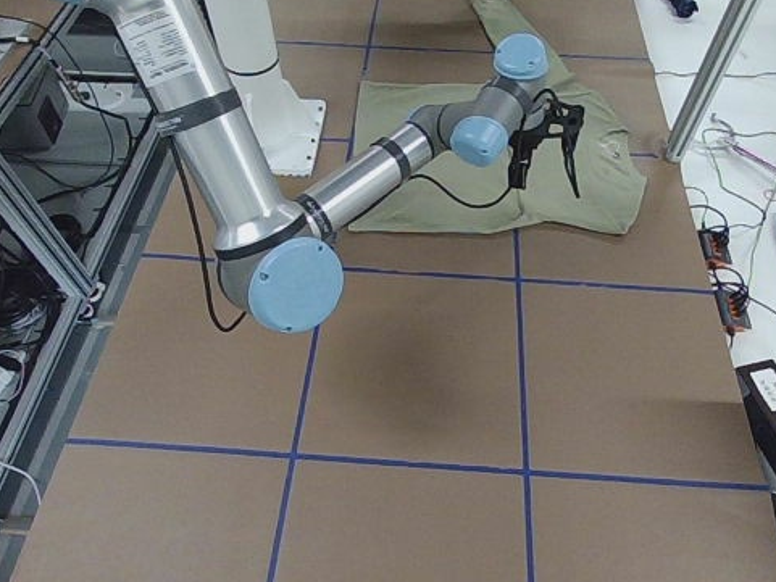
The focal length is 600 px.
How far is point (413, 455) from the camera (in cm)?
102.5
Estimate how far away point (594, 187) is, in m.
1.398
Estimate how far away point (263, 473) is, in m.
1.006
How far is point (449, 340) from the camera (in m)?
1.153
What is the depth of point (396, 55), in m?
1.695
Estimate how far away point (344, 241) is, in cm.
129.6
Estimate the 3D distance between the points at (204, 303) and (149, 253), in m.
0.187
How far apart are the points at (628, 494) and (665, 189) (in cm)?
74.3
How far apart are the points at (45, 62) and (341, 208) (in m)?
1.473
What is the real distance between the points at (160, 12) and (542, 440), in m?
0.851
